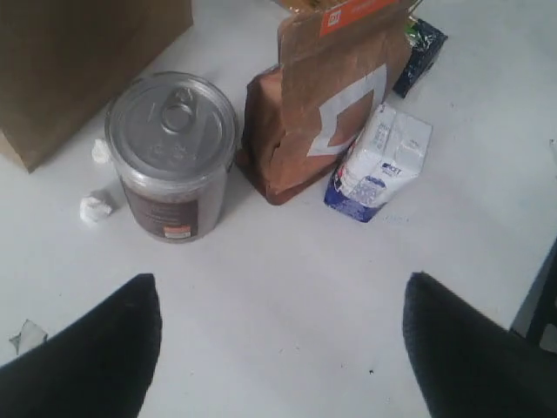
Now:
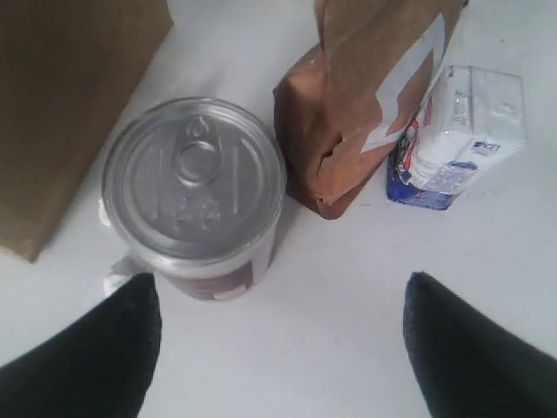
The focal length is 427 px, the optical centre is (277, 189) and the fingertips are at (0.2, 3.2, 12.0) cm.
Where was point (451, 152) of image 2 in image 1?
[367, 168]
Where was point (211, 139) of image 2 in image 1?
[192, 106]
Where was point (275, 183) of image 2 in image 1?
[228, 145]
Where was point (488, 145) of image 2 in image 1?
[392, 168]
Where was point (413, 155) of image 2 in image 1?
[344, 167]
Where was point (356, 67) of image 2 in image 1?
[305, 83]
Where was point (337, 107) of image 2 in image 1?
[284, 107]
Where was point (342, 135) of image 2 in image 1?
[286, 130]
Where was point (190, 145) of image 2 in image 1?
[175, 106]
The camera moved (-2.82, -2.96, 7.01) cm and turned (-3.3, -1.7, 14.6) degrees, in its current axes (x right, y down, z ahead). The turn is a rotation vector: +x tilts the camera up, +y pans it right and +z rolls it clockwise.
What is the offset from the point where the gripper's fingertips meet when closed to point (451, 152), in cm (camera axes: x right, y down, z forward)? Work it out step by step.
Match in image 1: (367, 168)
Lens distortion: small
With the camera's turn undone = (367, 168) rotated by (3.3, 1.7, -14.6) degrees = (369, 119)
Disparity in x = 369 − 451 = -82 px
Pixels from centre = 369 − 277 = 92 px
Depth = (focal length × move right − pixels from centre × move ahead) ÷ disparity = (427 × (-2.82) − 92 × 7.01) ÷ (-82) = (-1204.14 − 644.92) ÷ (-82) = -1849.06 ÷ (-82) = 22.5 cm
Right of the camera = (x − centre x) × depth ÷ focal length = (451 − 277) × 22.5 ÷ 427 = 9.2 cm
Down from the camera = (y − centre y) × depth ÷ focal length = (152 − 189) × 22.5 ÷ 427 = -1.9 cm
From the fingertips = (right, down, depth) − fingertips = (9.2, -1.9, 22.5) − (0.2, 3.2, 12.0) = (9.0, -5.1, 10.5) cm
Is that point where the fingertips would close? no
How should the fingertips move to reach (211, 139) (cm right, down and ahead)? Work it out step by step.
Match in image 1: (192, 106)
Lens distortion: small
With the camera's turn undone = (192, 106) rotated by (3.3, 1.7, -14.6) degrees = (183, 104)
Disparity in y = 104 − 139 = -35 px
Pixels from centre = 104 − 189 = -85 px
Depth = (focal length × move down − pixels from centre × move ahead) ÷ disparity = (427 × (-2.96) − (-85) × 7.01) ÷ (-35) = (-1263.92 − (-595.85)) ÷ (-35) = -668.07 ÷ (-35) = 19.1 cm
Right of the camera = (x − centre x) × depth ÷ focal length = (211 − 277) × 19.1 ÷ 427 = -3.0 cm
Down from the camera = (y − centre y) × depth ÷ focal length = (139 − 189) × 19.1 ÷ 427 = -2.2 cm
From the fingertips = (right, down, depth) − fingertips = (-3.0, -2.2, 19.1) − (0.2, 3.2, 12.0) = (-3.2, -5.4, 7.1) cm
Is that point where the fingertips would close? no
